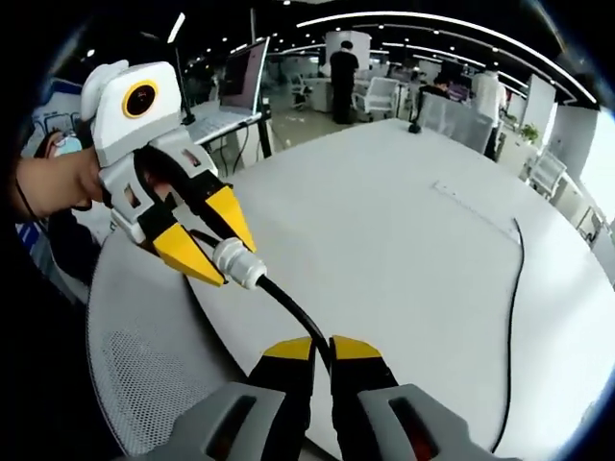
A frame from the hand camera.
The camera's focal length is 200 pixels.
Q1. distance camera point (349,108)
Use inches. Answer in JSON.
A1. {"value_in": 111.3}

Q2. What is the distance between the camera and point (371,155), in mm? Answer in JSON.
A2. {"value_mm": 591}

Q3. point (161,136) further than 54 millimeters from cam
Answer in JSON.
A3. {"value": true}

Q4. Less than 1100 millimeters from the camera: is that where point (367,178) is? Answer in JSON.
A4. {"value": true}

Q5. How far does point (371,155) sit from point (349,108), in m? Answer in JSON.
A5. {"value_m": 2.948}

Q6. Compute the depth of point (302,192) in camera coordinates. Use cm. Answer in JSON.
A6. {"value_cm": 45.8}

